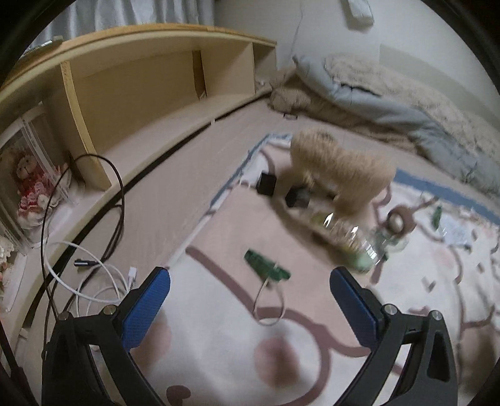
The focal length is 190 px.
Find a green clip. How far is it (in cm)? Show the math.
Position in the image: (264, 267)
Opposite edges: (244, 255), (281, 280)
Size in the image = sqrt((281 - 244)**2 + (280 - 255)**2) = 45 px
Physical size ~ 4.5 cm
Depth = focal length * physical size / size in the image = 190 * 4.5 / 45 = 19.0 cm
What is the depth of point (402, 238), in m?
0.217
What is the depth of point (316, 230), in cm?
20.6
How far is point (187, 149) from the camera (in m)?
0.383
